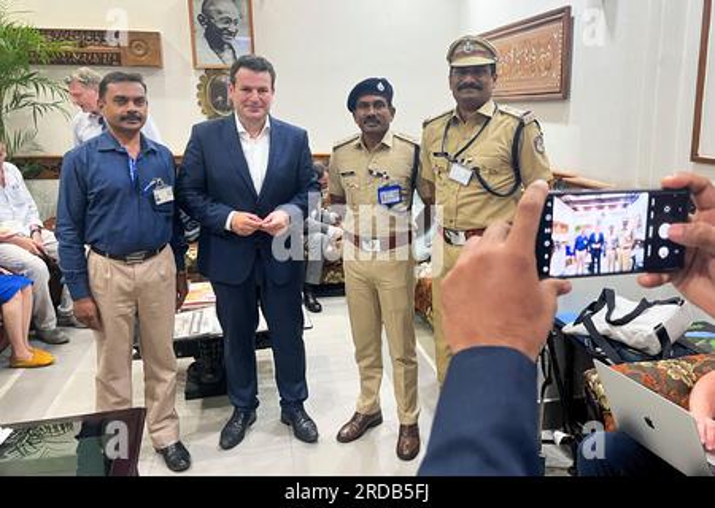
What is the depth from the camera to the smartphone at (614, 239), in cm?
88.7
